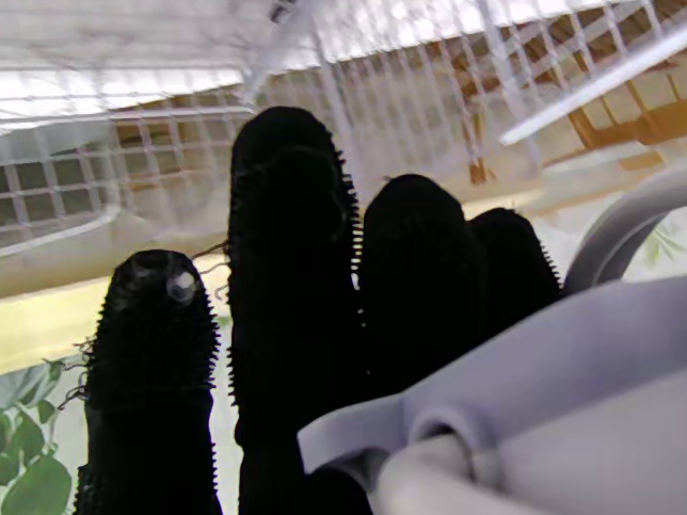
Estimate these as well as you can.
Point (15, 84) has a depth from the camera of 42.5 centimetres.
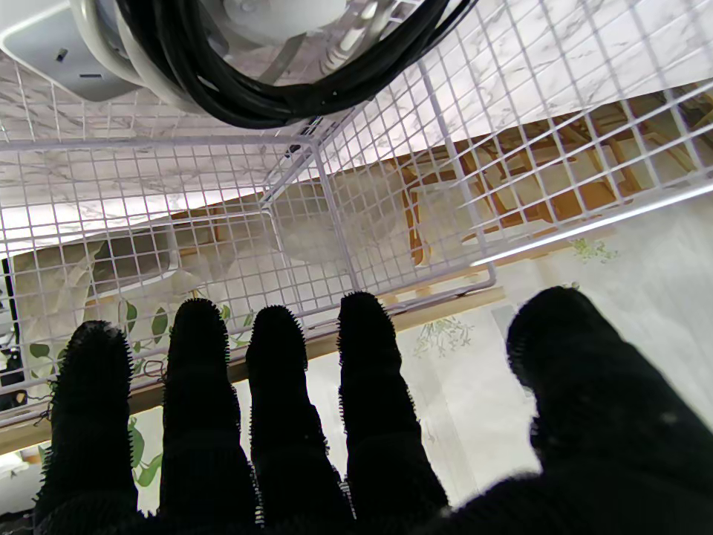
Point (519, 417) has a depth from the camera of 66.4 centimetres.
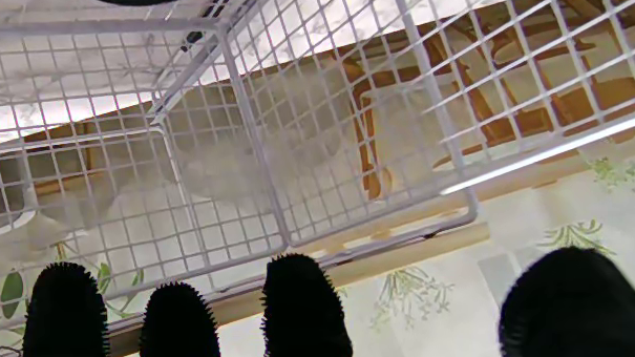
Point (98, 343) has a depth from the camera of 10.2 centimetres.
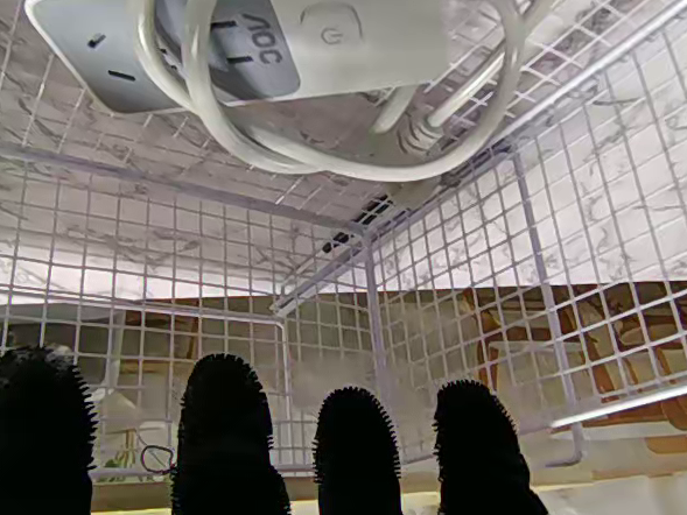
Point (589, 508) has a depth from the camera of 67.7 centimetres.
